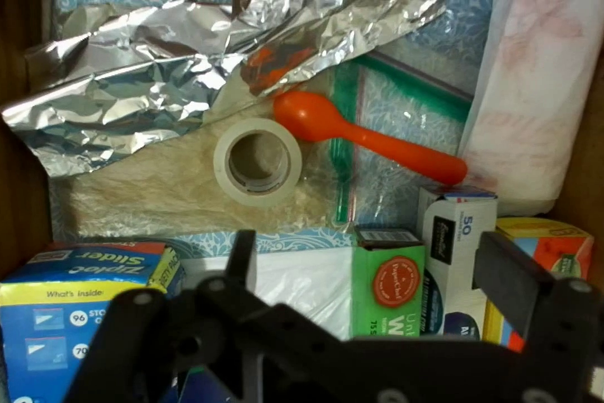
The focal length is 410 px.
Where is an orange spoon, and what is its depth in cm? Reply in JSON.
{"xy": [305, 112], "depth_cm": 30.4}
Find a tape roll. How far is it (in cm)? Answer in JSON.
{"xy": [260, 192], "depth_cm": 28.3}
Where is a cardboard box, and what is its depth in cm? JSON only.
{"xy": [551, 241], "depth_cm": 28.2}
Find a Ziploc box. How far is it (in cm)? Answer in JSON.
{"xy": [54, 295], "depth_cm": 26.0}
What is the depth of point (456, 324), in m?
0.286
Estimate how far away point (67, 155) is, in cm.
28.8
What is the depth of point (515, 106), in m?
0.290
